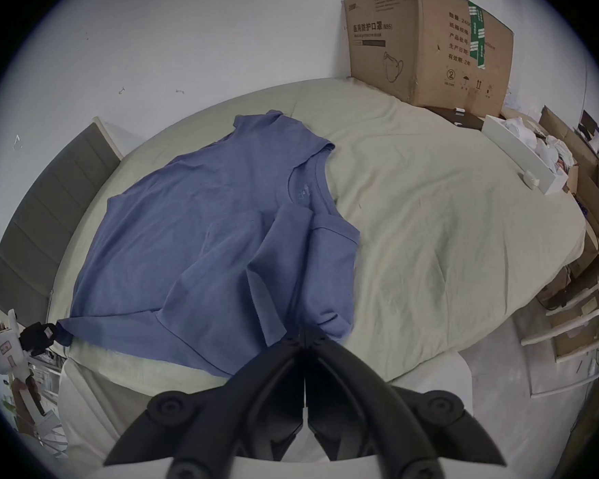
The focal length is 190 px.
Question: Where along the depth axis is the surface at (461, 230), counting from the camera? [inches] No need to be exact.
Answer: 8 inches

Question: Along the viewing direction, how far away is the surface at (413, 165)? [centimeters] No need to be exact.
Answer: 27 centimeters

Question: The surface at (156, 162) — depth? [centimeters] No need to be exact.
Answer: 49 centimeters

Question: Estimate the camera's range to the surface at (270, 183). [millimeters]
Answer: 290 millimeters

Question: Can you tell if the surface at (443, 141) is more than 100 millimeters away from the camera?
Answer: yes

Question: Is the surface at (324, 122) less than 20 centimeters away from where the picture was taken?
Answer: no

